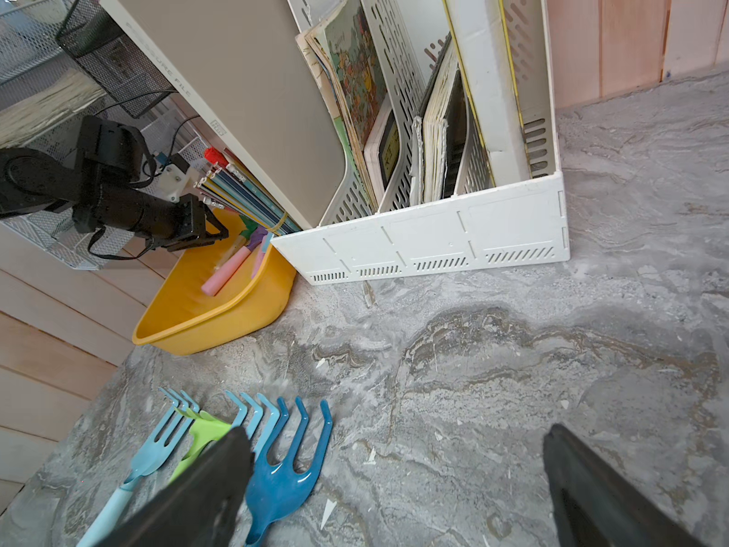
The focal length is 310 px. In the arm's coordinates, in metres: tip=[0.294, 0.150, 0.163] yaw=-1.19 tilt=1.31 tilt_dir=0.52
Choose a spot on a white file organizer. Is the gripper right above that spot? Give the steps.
White file organizer: at (500, 226)
Spot straight below the gripper: (513, 530)
Error right in the picture: about 0.050 m (measured parallel to the ground, though from here the point appears left of the landing spot)
Error up in the picture: about 0.193 m
Picture right, in the arm's axes = (cos(yaw), sin(yaw)) = (cos(-1.19), sin(-1.19)) = (0.372, -0.928)
Picture up, in the arm's axes = (-sin(yaw), cos(yaw)) = (0.928, 0.372)
Move = error right * picture right + error up * picture up = 0.050 * (0.372, -0.928) + 0.193 * (0.928, 0.372) = (0.198, 0.025) m
New position = tip + move = (0.294, 0.150) + (0.198, 0.025) = (0.492, 0.175) m
Length of the move = sqrt(0.198^2 + 0.025^2) = 0.200 m
Lined up (within 0.02 m)? 0.200 >= 0.02, so no
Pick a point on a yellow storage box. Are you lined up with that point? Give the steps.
Yellow storage box: at (191, 322)
Spot straight below the gripper: (513, 530)
Error right in the picture: about -0.343 m
Error up in the picture: about 0.205 m
Picture right, in the arm's axes = (cos(yaw), sin(yaw)) = (cos(-1.19), sin(-1.19)) = (0.372, -0.928)
Picture up, in the arm's axes = (-sin(yaw), cos(yaw)) = (0.928, 0.372)
Move = error right * picture right + error up * picture up = -0.343 * (0.372, -0.928) + 0.205 * (0.928, 0.372) = (0.063, 0.395) m
New position = tip + move = (0.294, 0.150) + (0.063, 0.395) = (0.357, 0.545) m
Length of the move = sqrt(0.063^2 + 0.395^2) = 0.400 m
Lined up (within 0.02 m)? 0.400 >= 0.02, so no
